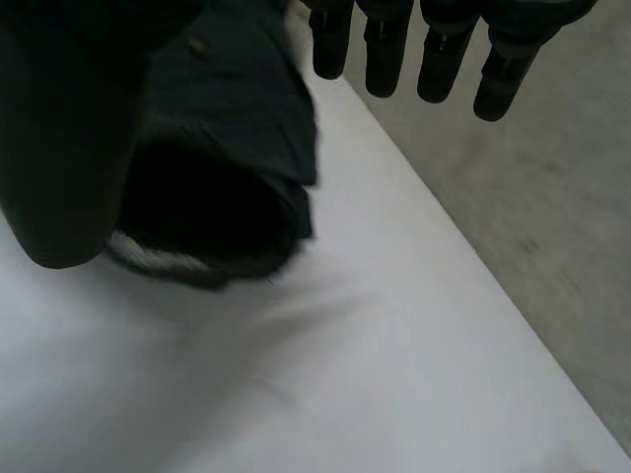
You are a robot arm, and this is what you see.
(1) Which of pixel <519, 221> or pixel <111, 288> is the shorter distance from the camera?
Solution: pixel <111, 288>
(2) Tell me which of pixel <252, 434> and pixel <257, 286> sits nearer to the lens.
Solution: pixel <252, 434>
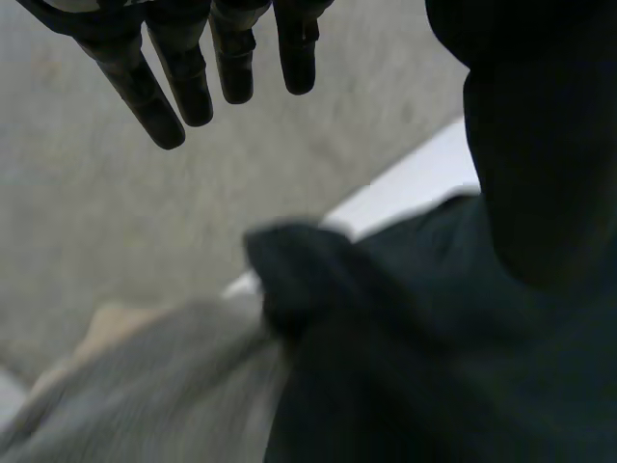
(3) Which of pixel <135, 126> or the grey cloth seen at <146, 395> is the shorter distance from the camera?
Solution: the grey cloth seen at <146, 395>
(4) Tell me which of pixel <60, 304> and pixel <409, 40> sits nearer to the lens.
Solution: pixel <60, 304>
